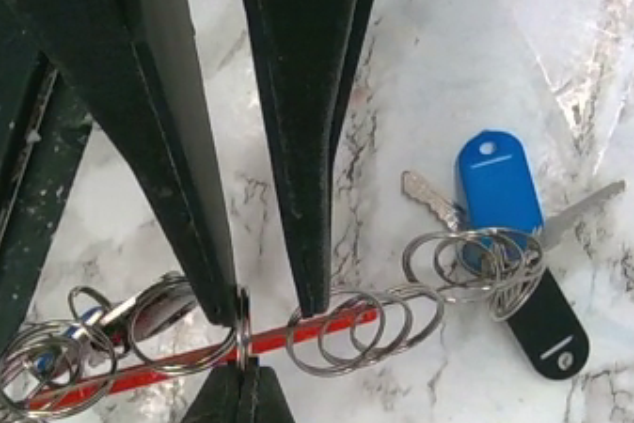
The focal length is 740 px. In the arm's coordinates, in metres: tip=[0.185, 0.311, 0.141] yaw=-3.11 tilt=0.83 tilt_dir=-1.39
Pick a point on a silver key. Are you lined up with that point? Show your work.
Silver key: at (414, 187)
Going straight down, the gripper lands at: (314, 319)
Offset right in the picture ≈ 0.037 m
Offset up in the picture ≈ 0.048 m
Picture right, in the arm's axes = (cos(yaw), sin(yaw)) = (cos(-3.11), sin(-3.11)) = (-1.000, -0.032)
Picture up, in the arm's axes = (-sin(yaw), cos(yaw)) = (0.032, -1.000)
Move = offset right * picture right + offset up * picture up = 0.037 * (-1.000, -0.032) + 0.048 * (0.032, -1.000) = (-0.035, -0.049) m
Goal = tip + move = (0.185, 0.311) + (-0.035, -0.049) = (0.150, 0.262) m
Distance to move = sqrt((-0.035)^2 + (-0.049)^2) = 0.060 m
Lined up (within 0.02 m)? 0.060 >= 0.02, so no
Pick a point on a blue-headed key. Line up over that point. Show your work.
Blue-headed key: at (499, 196)
Going straight down, the gripper lands at: (314, 319)
Offset right in the picture ≈ 0.063 m
Offset up in the picture ≈ 0.044 m
Picture right, in the arm's axes = (cos(yaw), sin(yaw)) = (cos(-3.11), sin(-3.11)) = (-1.000, -0.032)
Picture up, in the arm's axes = (-sin(yaw), cos(yaw)) = (0.032, -1.000)
Move = offset right * picture right + offset up * picture up = 0.063 * (-1.000, -0.032) + 0.044 * (0.032, -1.000) = (-0.062, -0.046) m
Goal = tip + move = (0.185, 0.311) + (-0.062, -0.046) = (0.123, 0.265) m
Distance to move = sqrt((-0.062)^2 + (-0.046)^2) = 0.077 m
Lined up before the move (within 0.02 m)? 0.077 >= 0.02, so no
